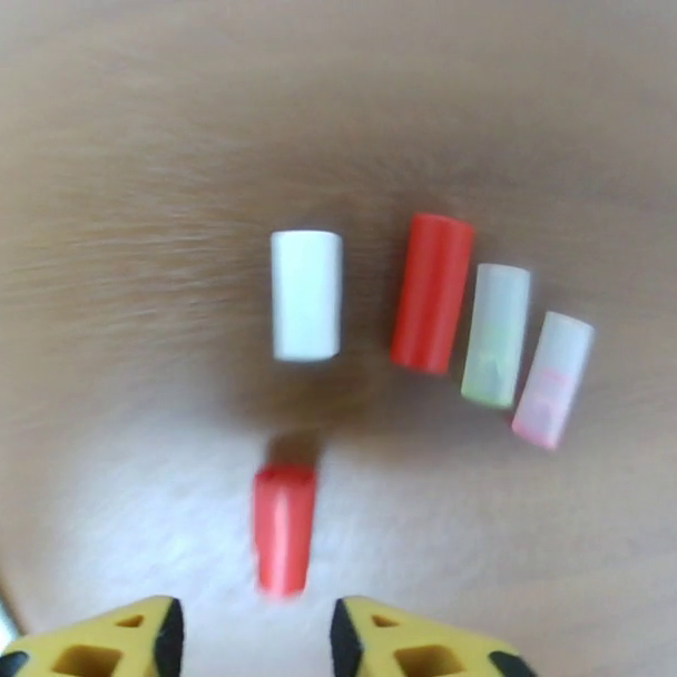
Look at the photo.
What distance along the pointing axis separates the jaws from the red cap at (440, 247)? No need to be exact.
~0.05m
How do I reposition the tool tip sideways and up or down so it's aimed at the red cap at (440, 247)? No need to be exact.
0.04m right / 0.06m up
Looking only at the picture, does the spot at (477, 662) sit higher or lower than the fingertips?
lower
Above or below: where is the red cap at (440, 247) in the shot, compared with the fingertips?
above
